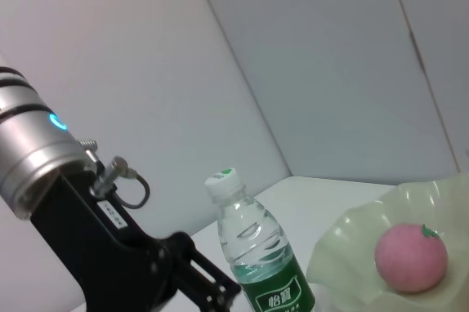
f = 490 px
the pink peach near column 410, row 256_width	0.063m
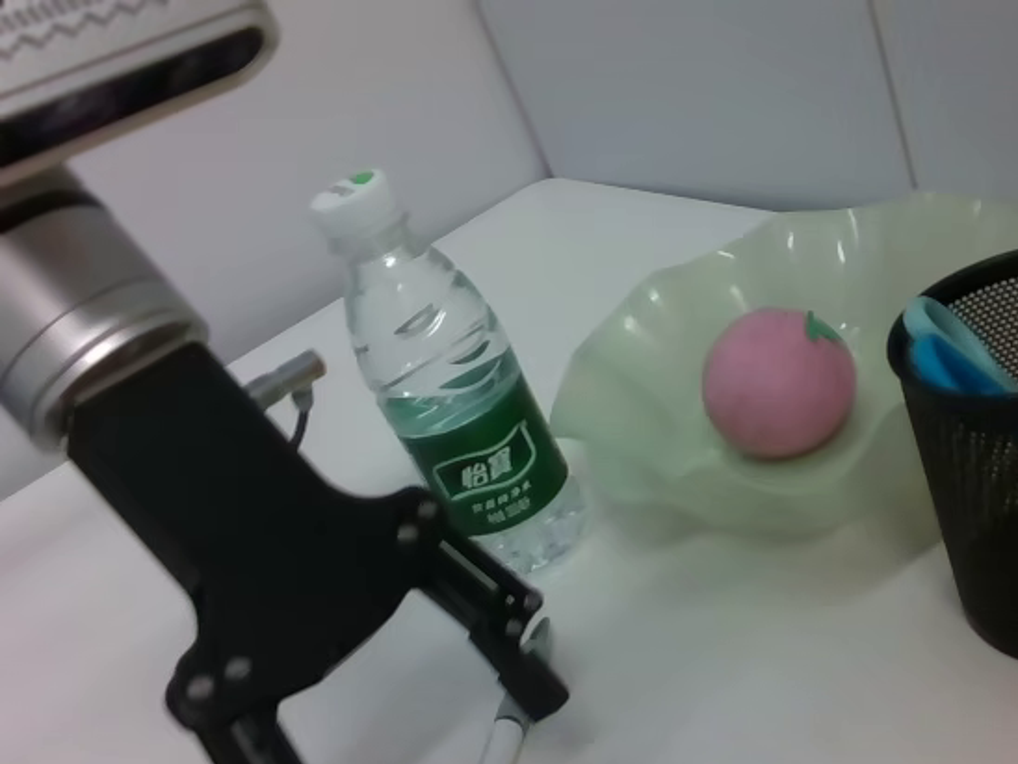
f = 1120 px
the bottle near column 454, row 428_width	0.058m
